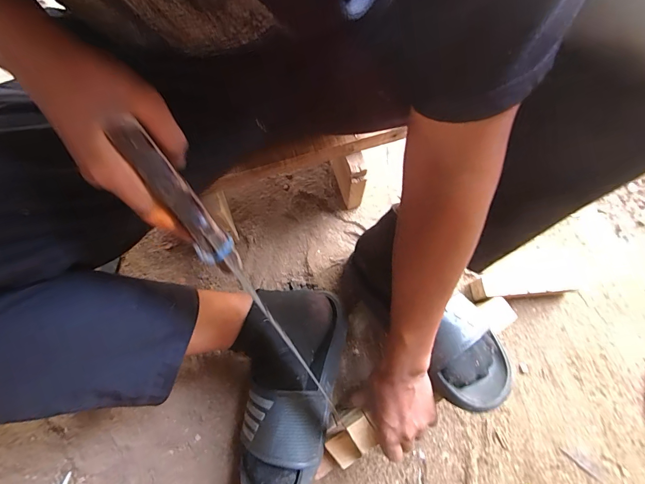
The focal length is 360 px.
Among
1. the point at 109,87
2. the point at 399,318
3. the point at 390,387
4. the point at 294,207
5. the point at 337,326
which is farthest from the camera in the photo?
the point at 294,207

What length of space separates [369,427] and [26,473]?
46.4 centimetres

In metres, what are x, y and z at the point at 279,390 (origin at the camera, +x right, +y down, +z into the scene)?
(-0.050, 0.169, 0.410)

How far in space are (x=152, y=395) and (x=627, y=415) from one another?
2.048 ft

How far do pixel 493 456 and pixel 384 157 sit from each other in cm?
47.5

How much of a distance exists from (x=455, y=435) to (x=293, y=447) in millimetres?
239

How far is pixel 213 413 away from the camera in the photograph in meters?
0.500

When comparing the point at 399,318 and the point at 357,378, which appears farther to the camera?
the point at 357,378

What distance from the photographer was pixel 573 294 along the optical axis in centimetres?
57.1

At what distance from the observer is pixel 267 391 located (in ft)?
1.343

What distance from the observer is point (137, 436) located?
496 mm

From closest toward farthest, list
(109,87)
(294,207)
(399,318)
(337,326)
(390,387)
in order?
(109,87), (399,318), (390,387), (337,326), (294,207)

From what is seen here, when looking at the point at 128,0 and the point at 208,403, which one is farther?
the point at 208,403

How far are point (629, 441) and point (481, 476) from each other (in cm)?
21.4

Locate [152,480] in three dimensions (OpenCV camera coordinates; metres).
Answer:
(-0.230, 0.322, 0.481)

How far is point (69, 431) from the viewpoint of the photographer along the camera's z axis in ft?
1.643

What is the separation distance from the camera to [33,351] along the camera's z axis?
0.294 metres

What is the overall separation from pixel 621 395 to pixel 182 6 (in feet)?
2.280

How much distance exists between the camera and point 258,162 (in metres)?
0.447

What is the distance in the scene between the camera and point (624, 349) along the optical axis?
0.541m

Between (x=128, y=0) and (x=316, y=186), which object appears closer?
(x=128, y=0)

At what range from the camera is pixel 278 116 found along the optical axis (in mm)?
410

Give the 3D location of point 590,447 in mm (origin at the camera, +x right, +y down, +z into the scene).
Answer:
(367, 283, 494)
